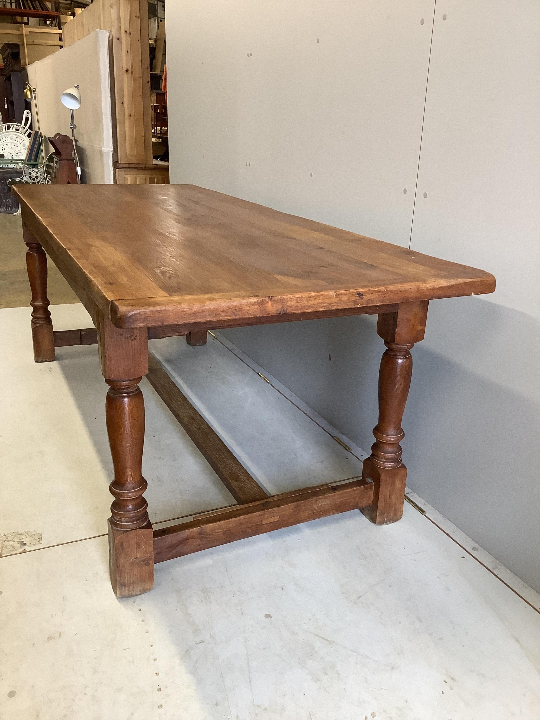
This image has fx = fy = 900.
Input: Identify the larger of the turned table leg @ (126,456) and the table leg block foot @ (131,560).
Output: the turned table leg
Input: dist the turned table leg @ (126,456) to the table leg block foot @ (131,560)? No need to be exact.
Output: roughly 0.3 meters
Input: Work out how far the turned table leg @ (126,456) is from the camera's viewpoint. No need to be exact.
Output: roughly 2.4 meters
